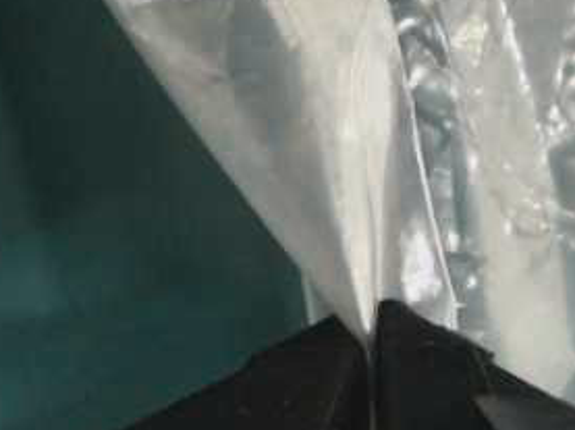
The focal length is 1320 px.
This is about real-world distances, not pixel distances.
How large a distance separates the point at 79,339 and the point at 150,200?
0.02m

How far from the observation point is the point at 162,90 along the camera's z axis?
6.23 inches

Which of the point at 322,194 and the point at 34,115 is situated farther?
the point at 322,194

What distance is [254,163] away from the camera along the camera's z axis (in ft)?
0.53

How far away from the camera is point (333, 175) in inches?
6.32

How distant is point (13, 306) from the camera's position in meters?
0.14

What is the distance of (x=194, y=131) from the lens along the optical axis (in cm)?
16.0

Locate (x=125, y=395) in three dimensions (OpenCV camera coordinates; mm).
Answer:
(-18, 20, 145)

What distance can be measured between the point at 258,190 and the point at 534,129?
4.3 centimetres

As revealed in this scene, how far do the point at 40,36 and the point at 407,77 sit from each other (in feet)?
0.17

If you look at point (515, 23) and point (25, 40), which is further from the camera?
point (515, 23)

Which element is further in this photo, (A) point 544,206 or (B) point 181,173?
(A) point 544,206

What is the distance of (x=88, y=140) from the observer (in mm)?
139

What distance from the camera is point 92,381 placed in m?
0.14

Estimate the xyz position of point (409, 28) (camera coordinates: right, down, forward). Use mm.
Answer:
(16, -24, 171)

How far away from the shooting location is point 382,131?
0.17 metres

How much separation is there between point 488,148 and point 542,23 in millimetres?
19

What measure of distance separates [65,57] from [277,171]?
34 mm

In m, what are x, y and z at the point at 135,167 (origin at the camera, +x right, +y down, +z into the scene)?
(-0.016, -0.005, 0.142)

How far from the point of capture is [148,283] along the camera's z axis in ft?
0.47
